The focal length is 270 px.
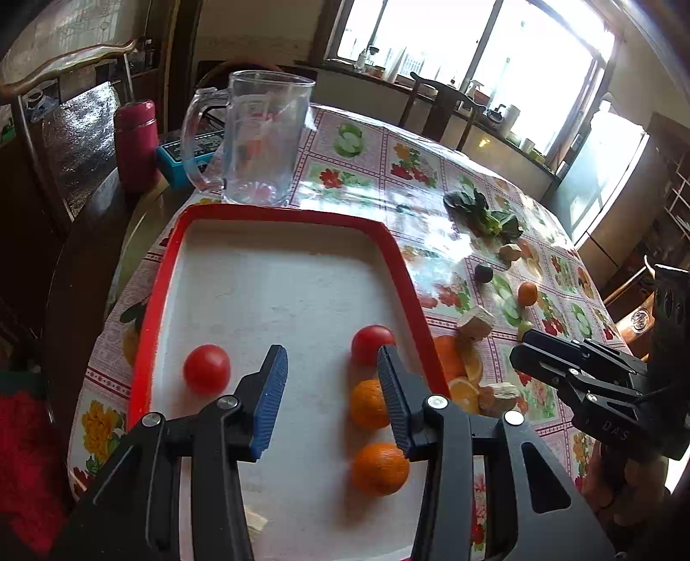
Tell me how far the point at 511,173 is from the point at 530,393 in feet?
5.80

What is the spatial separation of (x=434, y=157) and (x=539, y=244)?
11.47 inches

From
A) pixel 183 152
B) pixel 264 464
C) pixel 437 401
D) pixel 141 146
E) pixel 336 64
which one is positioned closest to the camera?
pixel 437 401

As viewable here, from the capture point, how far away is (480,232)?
392 millimetres

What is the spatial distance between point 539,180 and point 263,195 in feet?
6.52

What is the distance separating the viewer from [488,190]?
47.0 cm

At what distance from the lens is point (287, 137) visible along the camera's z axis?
8.87 inches

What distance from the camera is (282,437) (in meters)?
0.15

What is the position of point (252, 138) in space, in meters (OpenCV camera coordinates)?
(-0.072, -0.131, 0.209)

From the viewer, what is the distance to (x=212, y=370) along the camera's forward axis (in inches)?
5.63

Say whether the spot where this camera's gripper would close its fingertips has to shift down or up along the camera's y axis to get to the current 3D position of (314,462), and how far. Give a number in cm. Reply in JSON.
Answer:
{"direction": "down", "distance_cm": 8.0}

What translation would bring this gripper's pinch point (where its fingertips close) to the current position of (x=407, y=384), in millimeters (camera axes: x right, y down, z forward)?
(28, 2, -43)

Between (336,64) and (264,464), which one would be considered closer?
(264,464)

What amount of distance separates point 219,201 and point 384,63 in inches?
61.52

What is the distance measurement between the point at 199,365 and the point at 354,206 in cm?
27.1

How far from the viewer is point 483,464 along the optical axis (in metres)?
0.16

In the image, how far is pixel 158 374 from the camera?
0.15 metres

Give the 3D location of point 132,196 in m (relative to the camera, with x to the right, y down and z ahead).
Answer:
(-0.293, -0.127, 0.296)

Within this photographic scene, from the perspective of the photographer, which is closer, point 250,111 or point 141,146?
point 250,111

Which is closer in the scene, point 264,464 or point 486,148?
point 264,464

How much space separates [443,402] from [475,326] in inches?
7.20

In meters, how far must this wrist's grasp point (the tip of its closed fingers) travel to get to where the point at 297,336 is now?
0.07

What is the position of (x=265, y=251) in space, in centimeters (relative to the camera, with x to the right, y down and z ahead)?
(-6.1, -2.9, 24.3)

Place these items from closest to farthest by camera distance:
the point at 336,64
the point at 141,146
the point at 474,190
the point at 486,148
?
the point at 141,146 < the point at 474,190 < the point at 336,64 < the point at 486,148

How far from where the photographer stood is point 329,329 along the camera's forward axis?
21.0 centimetres

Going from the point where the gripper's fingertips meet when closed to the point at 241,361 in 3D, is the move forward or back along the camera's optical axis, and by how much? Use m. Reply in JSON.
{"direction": "forward", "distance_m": 0.044}

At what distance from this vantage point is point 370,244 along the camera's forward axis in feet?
0.92
